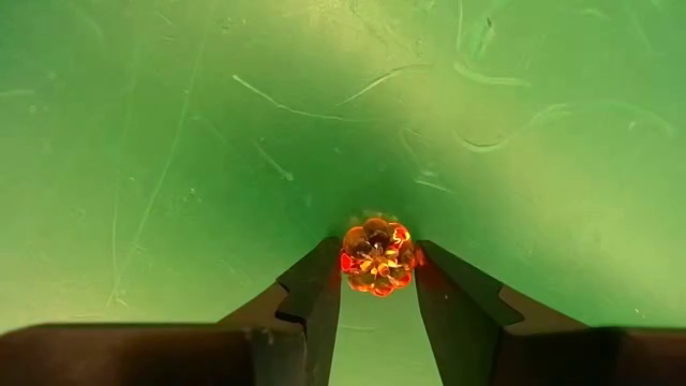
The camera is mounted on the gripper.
The orange trinket located at <377, 256> lies at a distance from the green counter located at <161, 129> of about 2.6in.
From the lens, the orange trinket located at <377, 256> is about 3.8in away.
Relative to the camera, the spot at pixel <537, 118> sits at a depth of 3.6in.
The photo places the green counter located at <161, 129> at a depth of 3.5in.
